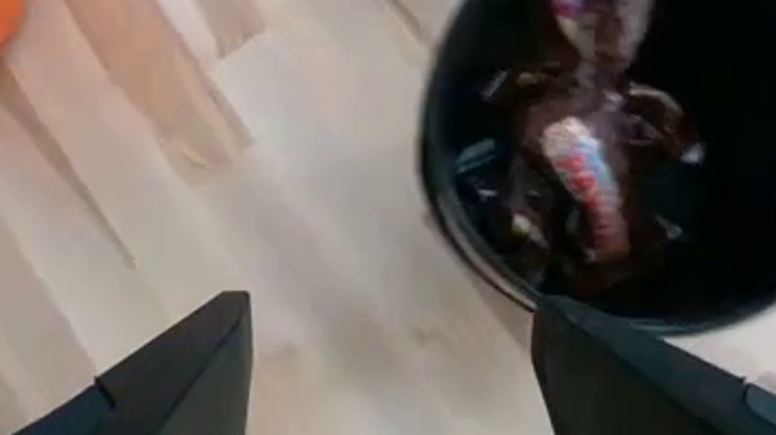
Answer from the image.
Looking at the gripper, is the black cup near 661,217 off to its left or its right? The answer is right.
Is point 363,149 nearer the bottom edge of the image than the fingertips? No.
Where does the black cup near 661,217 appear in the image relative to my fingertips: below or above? In the image, the black cup near 661,217 is above the fingertips.
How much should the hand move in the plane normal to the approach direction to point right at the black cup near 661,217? The gripper should go 0.130 meters to the right and 0.059 meters down.
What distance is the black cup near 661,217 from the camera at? About 0.318 meters.
